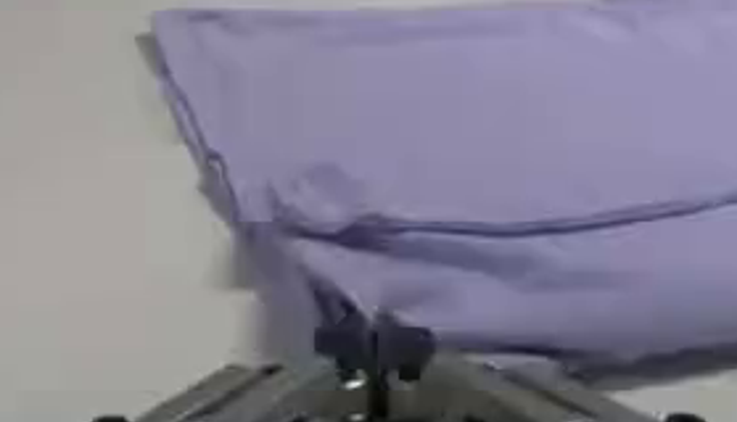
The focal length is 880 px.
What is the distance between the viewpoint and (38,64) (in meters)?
0.413

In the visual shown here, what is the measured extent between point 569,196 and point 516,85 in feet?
0.307

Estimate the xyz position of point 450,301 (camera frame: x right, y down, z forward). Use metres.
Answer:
(0.023, 0.026, 0.261)

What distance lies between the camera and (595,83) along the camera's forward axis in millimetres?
416

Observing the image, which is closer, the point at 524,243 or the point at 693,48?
the point at 524,243

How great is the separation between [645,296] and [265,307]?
116 millimetres

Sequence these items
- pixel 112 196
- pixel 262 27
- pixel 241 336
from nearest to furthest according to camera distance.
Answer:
pixel 241 336 < pixel 112 196 < pixel 262 27

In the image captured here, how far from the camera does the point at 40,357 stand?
248mm

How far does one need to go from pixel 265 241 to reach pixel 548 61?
20.8cm

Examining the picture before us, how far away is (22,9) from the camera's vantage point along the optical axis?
0.472 meters

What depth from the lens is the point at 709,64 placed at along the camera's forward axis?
0.442 metres

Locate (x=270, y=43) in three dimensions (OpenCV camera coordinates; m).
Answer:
(-0.048, -0.083, 0.420)

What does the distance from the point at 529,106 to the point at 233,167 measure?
14.1cm

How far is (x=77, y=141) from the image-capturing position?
0.353 m

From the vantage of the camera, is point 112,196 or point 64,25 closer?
point 112,196

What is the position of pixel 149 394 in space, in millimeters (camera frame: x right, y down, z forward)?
(-60, 49, 240)

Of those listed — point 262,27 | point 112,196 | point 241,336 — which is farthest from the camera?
point 262,27

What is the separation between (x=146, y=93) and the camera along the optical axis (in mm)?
392

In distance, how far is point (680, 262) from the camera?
0.290 m

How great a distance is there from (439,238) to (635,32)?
0.248m

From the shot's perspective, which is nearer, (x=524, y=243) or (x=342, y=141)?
(x=524, y=243)

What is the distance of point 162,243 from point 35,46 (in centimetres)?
19.2

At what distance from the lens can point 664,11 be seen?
50.2 centimetres
